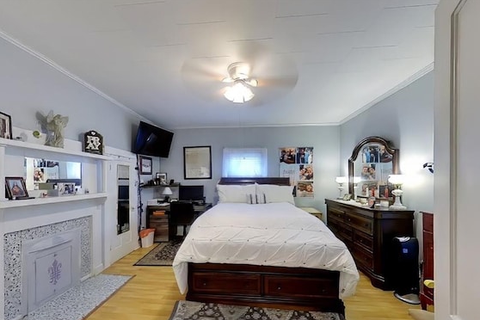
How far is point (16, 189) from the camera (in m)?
2.137
